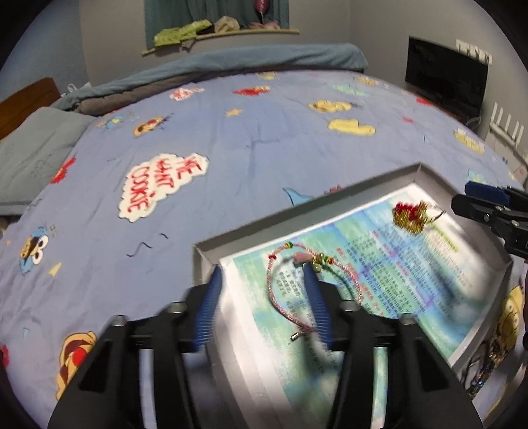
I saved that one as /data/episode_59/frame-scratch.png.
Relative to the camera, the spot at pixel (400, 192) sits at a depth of 8 in.
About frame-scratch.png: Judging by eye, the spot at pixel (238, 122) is 15 in from the camera.
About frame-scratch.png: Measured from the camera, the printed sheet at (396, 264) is 6 in away.
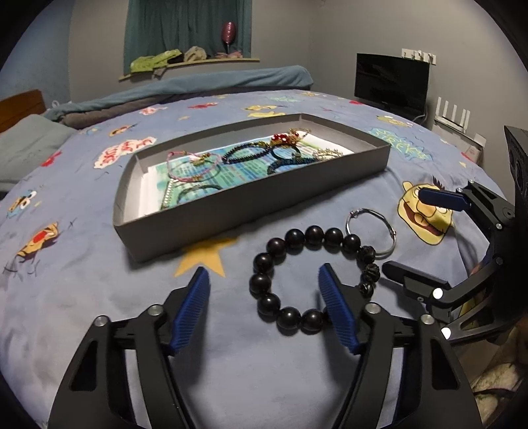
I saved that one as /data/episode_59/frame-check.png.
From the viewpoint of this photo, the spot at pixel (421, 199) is 7 in away.
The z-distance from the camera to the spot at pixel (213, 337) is 4 in.
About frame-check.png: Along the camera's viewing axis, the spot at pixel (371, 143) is 9 in out.
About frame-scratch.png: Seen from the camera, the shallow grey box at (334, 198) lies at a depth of 7 in.
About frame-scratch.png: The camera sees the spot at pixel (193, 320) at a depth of 3 in.
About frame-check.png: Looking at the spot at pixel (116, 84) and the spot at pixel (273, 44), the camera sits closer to the spot at pixel (116, 84).
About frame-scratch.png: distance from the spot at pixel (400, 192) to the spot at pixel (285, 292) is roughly 7 in
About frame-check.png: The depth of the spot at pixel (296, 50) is 75 in.
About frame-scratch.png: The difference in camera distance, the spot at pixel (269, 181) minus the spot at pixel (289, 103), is -8 in.
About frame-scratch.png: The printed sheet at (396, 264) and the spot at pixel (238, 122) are 15 in apart.
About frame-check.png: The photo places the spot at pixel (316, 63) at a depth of 74 in.
